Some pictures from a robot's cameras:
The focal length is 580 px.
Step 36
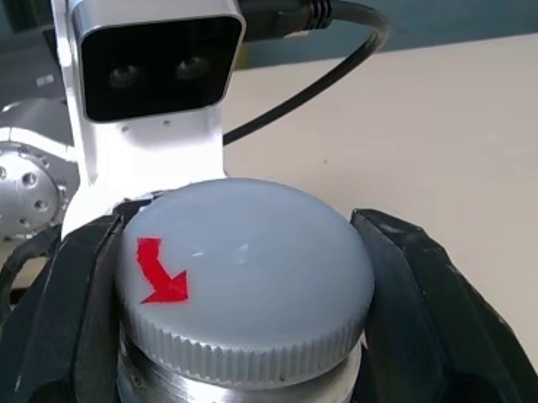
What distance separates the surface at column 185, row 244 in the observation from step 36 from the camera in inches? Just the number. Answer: 4.5
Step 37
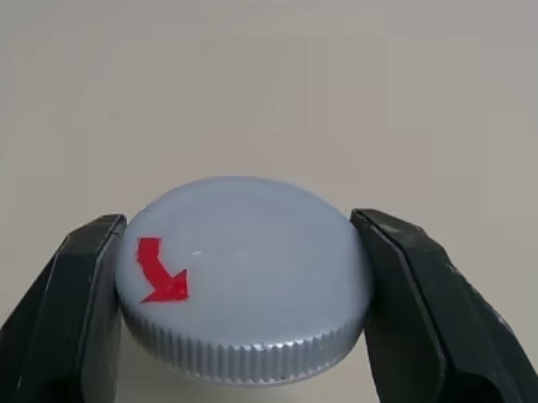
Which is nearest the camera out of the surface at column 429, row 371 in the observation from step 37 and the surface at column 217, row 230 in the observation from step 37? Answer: surface at column 429, row 371 in the observation from step 37
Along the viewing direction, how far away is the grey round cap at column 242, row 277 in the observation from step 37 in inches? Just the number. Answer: 4.1
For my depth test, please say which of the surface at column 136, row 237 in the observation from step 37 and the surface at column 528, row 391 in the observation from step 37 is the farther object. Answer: surface at column 136, row 237 in the observation from step 37
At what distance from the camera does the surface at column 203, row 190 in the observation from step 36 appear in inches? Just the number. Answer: 5.0
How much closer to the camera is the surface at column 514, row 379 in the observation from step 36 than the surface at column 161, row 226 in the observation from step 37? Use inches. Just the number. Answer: 1.3
